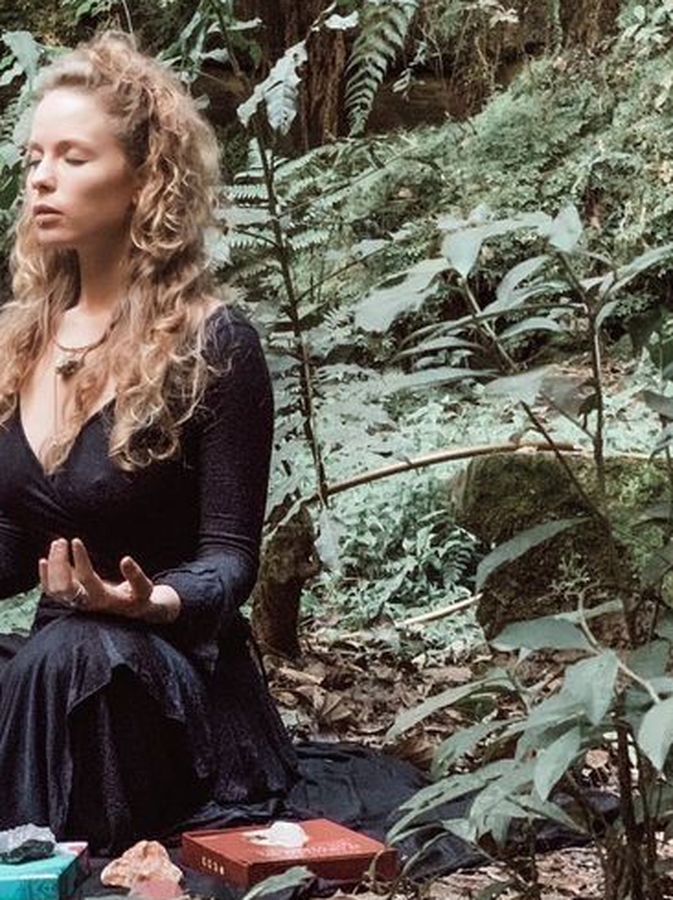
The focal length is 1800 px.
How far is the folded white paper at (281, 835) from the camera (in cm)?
291.4
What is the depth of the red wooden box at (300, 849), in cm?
283.8
